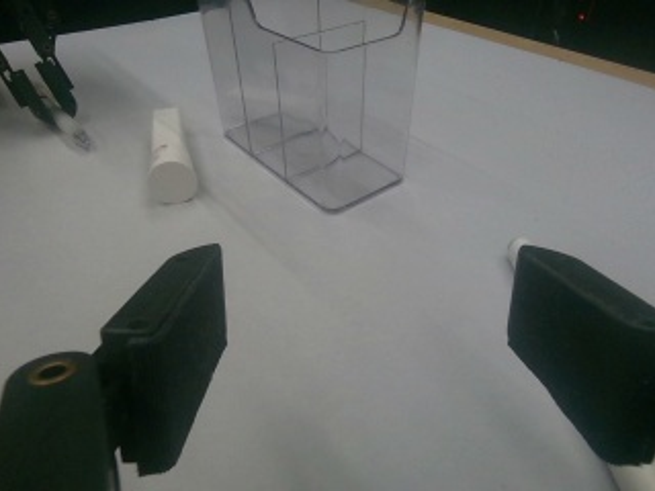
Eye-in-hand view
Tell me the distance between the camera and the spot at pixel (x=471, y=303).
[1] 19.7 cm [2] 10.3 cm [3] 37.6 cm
[1] 19.7 cm
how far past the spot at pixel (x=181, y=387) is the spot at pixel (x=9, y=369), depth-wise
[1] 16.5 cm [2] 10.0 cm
[2] 10.0 cm
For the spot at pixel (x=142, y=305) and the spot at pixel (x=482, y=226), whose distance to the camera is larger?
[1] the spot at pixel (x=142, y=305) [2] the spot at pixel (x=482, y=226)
[2] the spot at pixel (x=482, y=226)
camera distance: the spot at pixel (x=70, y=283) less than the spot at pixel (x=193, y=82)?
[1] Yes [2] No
[1] Yes
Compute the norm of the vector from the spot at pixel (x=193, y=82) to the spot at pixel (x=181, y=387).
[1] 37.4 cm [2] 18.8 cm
[1] 37.4 cm
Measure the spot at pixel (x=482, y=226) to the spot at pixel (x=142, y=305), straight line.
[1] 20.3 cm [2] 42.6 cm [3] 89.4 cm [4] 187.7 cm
[1] 20.3 cm
